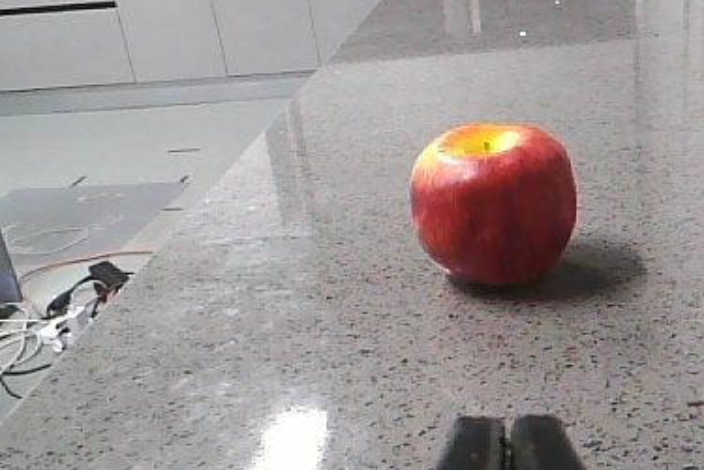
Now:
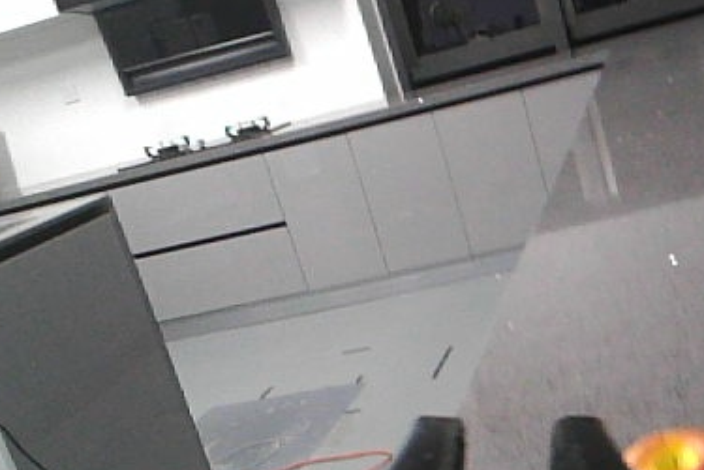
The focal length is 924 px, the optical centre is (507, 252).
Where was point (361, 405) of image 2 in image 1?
[183, 204]
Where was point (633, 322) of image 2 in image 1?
[471, 78]
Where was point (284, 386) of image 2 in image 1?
[98, 177]
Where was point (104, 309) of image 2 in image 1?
out of view
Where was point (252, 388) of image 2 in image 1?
[61, 175]
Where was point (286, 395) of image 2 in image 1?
[99, 187]
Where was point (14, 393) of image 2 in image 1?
out of view
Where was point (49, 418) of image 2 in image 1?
out of view
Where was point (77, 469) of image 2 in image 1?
out of view
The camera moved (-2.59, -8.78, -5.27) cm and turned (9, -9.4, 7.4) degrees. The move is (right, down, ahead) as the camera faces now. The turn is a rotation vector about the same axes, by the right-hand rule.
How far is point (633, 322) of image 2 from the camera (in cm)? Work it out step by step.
Match in image 1: (471, 78)
Lens distortion: small
With the camera's turn undone = (471, 78) rotated by (-9, 9.4, -7.4) degrees = (610, 221)
Parallax in y = 221 - 322 = -101 px
Pixels from centre = 221 - 252 = -31 px
Depth = (focal length · move down - pixels from centre · move ahead) / parallax = (924 · (-8.78) - (-31) · (-5.27)) / (-101) = (-8112.72 - 163.37) / (-101) = -8276.09 / (-101) = 81.9 cm
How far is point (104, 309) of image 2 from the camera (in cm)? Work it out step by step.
Match in image 1: out of view, so can't triangulate
Depth ≈ 223.3 cm
